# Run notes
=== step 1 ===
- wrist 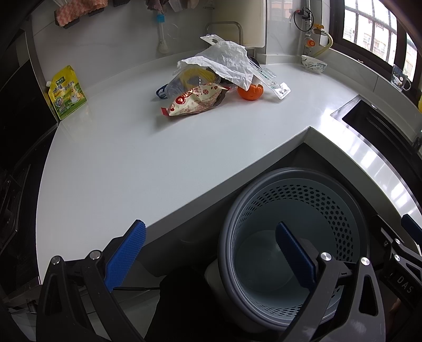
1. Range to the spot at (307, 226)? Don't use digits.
Thirty-two centimetres.
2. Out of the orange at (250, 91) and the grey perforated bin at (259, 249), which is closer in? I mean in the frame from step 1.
The orange.
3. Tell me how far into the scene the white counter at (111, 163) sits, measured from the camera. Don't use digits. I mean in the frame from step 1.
Twenty centimetres.
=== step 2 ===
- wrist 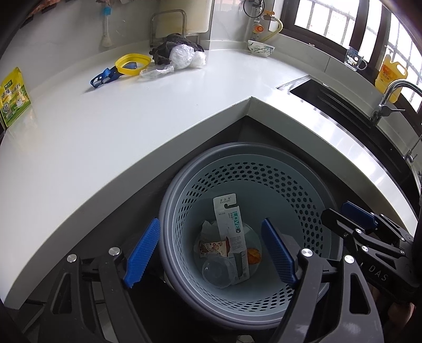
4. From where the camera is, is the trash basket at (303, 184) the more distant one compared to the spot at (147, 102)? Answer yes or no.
Yes.
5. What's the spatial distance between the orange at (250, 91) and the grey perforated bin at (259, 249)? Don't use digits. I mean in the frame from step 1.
Thirty-four centimetres.
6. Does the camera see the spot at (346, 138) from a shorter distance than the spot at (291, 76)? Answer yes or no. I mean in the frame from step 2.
Yes.
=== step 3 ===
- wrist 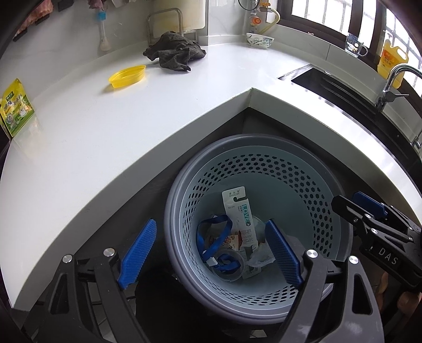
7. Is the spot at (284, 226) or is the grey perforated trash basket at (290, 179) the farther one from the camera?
The spot at (284, 226).
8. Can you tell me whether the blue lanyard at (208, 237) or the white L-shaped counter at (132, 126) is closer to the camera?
The white L-shaped counter.
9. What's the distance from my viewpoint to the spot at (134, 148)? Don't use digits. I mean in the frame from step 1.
Twenty-one centimetres.
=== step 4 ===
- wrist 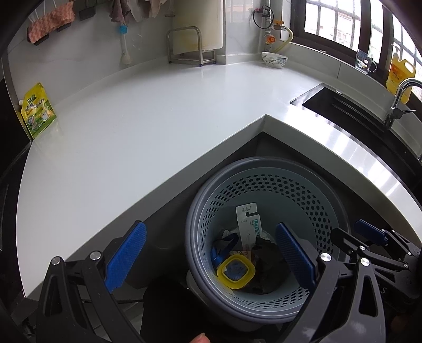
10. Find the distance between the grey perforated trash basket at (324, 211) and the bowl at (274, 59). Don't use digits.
Sixty centimetres.
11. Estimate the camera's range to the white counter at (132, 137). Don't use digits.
Twenty-two centimetres.
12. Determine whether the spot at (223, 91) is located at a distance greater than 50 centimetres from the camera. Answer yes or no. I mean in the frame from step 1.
No.
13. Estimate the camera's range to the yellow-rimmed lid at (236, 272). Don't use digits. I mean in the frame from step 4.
Thirty-one centimetres.
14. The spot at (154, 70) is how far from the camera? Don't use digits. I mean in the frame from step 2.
Twenty-two centimetres.
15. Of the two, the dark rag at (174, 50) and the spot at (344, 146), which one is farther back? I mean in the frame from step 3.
The dark rag at (174, 50).
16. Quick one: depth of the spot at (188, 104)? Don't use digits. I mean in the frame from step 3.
Eighteen centimetres.
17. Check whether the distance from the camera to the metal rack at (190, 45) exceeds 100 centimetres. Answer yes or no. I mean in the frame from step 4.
No.
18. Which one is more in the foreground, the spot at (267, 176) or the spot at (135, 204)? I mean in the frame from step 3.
The spot at (135, 204).
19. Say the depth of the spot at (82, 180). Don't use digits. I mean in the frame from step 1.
Eighteen centimetres.
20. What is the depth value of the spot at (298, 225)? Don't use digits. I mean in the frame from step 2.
Twenty-eight centimetres.
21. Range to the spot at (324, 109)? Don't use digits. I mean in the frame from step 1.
Twenty-seven centimetres.
